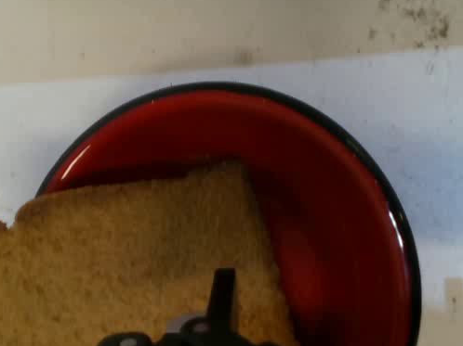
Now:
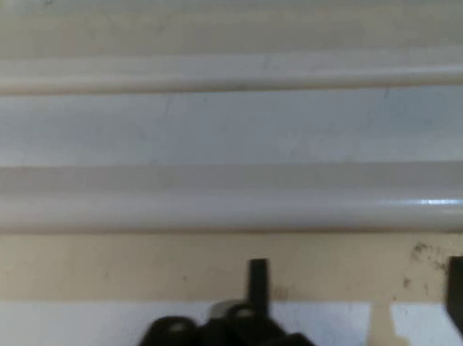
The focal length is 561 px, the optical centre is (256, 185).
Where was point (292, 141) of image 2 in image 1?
out of view
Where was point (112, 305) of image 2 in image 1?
[91, 81]
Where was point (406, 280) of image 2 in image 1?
[372, 31]
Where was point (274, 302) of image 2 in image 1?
[240, 67]
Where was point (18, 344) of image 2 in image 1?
[12, 121]
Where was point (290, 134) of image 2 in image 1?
out of view
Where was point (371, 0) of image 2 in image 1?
out of view
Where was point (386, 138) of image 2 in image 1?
out of view
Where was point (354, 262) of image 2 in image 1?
[319, 19]
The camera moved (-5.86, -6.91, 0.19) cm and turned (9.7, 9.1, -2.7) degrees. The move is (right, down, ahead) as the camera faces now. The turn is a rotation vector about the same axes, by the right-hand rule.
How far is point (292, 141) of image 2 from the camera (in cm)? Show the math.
Same point in image 1: out of view, so can't triangulate
Depth ≈ 29.7 cm
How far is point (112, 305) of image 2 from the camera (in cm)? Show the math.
Same point in image 1: (91, 81)
Lens distortion: small
With the camera's turn undone = (91, 81) rotated by (-9.7, -9.1, 2.7) degrees = (-4, 164)
Parallax in y = 164 − 305 = -141 px
Pixels from centre = 164 − 185 = -21 px
Depth = (focal length × move down − pixels from centre × move ahead) / parallax = (561 × (-6.91) − (-21) × 0.19) / (-141) = (-3876.51 − (-3.99)) / (-141) = -3872.52 / (-141) = 27.5 cm
